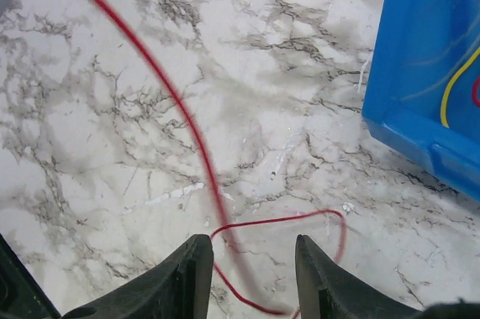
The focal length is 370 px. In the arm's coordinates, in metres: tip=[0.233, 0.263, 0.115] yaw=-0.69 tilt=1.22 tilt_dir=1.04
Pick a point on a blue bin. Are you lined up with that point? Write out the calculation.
Blue bin: pixel (435, 24)
Going straight down, the gripper lands at: (322, 269)
Error right in the picture ~ 0.083 m
Error up in the picture ~ 0.098 m
Picture right, in the arm's axes = (cos(yaw), sin(yaw)) = (cos(-0.69), sin(-0.69)) = (0.771, -0.637)
Picture up, in the arm's axes = (-sin(yaw), cos(yaw)) = (0.637, 0.771)
Move = error right * picture right + error up * picture up = 0.083 * (0.771, -0.637) + 0.098 * (0.637, 0.771) = (0.126, 0.023) m
Goal = tip + move = (0.233, 0.263) + (0.126, 0.023) = (0.359, 0.286) m
Length of the move = sqrt(0.126**2 + 0.023**2) = 0.128 m
Lined up (within 0.02 m)? 0.128 >= 0.02, so no
